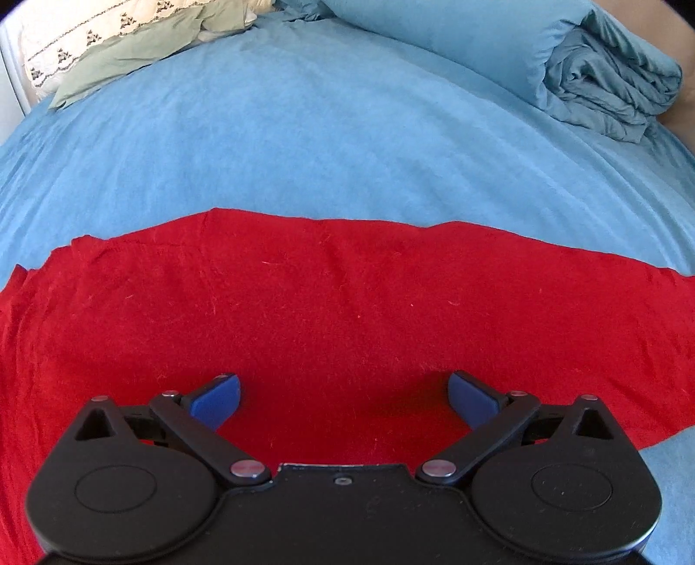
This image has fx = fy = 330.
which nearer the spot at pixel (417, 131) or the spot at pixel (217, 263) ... the spot at pixel (217, 263)
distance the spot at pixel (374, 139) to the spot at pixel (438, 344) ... 17 centimeters
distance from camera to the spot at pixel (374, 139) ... 22 centimeters
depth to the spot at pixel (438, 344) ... 13 centimeters
